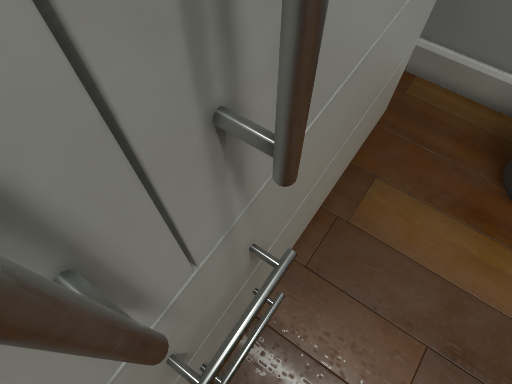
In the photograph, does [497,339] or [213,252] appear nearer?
[213,252]

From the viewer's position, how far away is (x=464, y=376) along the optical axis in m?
0.650

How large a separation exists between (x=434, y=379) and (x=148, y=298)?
647mm

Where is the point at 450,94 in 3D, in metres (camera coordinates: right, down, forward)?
(0.524, -0.263, 0.964)

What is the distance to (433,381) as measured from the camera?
0.647 meters

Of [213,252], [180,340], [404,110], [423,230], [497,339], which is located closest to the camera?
[213,252]

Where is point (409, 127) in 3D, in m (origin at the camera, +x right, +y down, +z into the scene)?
(0.392, -0.165, 0.914)

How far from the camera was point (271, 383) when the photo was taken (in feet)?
2.128

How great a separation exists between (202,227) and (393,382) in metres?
0.602

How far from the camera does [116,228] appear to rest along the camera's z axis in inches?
5.65

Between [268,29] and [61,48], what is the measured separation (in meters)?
0.098

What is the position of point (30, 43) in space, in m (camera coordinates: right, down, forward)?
(-0.049, -0.032, 0.078)

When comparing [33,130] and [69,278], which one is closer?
[33,130]

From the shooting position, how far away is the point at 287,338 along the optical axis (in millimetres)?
684

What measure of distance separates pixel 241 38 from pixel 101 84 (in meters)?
0.070

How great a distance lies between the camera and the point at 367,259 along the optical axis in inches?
29.71

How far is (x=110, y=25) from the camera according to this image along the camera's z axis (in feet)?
0.304

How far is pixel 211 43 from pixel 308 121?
0.184 meters

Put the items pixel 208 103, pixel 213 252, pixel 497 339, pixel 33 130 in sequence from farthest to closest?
1. pixel 497 339
2. pixel 213 252
3. pixel 208 103
4. pixel 33 130

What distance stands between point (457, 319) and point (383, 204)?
10.60 inches

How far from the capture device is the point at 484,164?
2.822ft

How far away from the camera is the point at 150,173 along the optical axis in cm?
14.4
